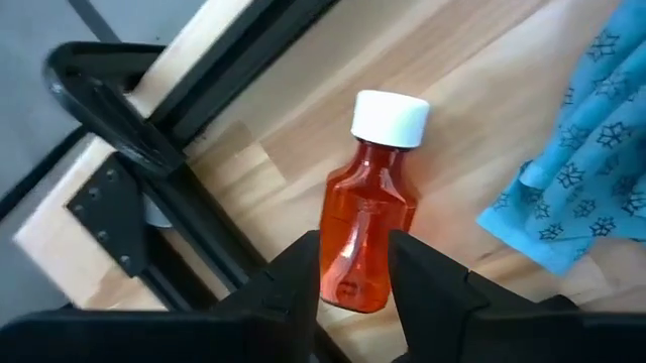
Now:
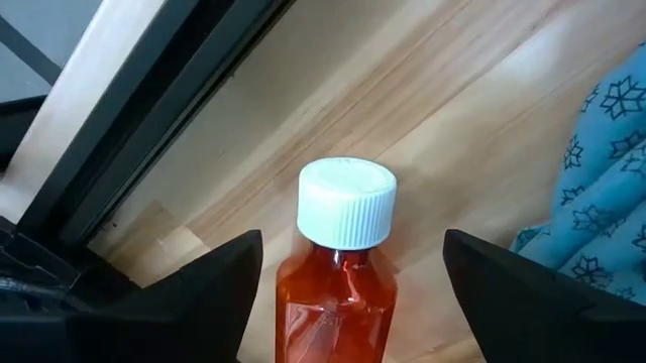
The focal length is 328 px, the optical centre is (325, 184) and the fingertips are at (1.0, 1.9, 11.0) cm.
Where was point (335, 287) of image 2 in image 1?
[374, 177]
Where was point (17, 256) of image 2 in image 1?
[144, 140]
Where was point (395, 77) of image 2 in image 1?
[434, 32]
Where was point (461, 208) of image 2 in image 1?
[478, 144]
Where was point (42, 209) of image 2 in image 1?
[164, 111]
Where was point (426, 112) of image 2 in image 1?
[457, 62]
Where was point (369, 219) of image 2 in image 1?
[407, 123]
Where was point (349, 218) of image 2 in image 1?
[393, 120]
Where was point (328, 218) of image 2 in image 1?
[377, 119]
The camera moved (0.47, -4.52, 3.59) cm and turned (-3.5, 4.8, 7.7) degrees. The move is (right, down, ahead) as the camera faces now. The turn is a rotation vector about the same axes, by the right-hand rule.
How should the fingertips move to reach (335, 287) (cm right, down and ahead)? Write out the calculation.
In image 1: (374, 177)
Lens distortion: small
With the camera's turn undone = (374, 177) rotated by (3.5, -4.8, -7.7) degrees = (344, 152)
Parallax in y = 152 - 287 = -135 px
Pixels from centre = 152 - 184 = -32 px
Depth = (focal length * move down - pixels from centre * move ahead) / parallax = (328 * (-4.52) - (-32) * 3.59) / (-135) = (-1482.56 - (-114.88)) / (-135) = -1367.68 / (-135) = 10.1 cm
Right of the camera = (x - centre x) * depth / focal length = (335 - 325) * 10.1 / 328 = 0.3 cm
Down from the camera = (y - centre y) * depth / focal length = (287 - 184) * 10.1 / 328 = 3.2 cm
Offset = (right, down, depth) - fingertips = (0.3, 3.2, 10.1) - (1.0, 1.9, 11.0) = (-0.7, 1.3, -0.9) cm
Would closing now pinch that exact spot? yes
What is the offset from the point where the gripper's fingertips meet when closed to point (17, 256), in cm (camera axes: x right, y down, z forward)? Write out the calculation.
In image 1: (144, 140)
Lens distortion: small
With the camera's turn undone = (144, 140) rotated by (3.5, -4.8, -7.7) degrees = (99, 145)
Parallax in y = 145 - 256 = -111 px
Pixels from centre = 145 - 184 = -39 px
Depth = (focal length * move down - pixels from centre * move ahead) / parallax = (328 * (-4.52) - (-39) * 3.59) / (-111) = (-1482.56 - (-140.01)) / (-111) = -1342.55 / (-111) = 12.1 cm
Right of the camera = (x - centre x) * depth / focal length = (17 - 325) * 12.1 / 328 = -11.4 cm
Down from the camera = (y - centre y) * depth / focal length = (256 - 184) * 12.1 / 328 = 2.7 cm
Offset = (right, down, depth) - fingertips = (-11.4, 2.7, 12.1) - (1.0, 1.9, 11.0) = (-12.4, 0.8, 1.1) cm
Would closing now pinch that exact spot? no
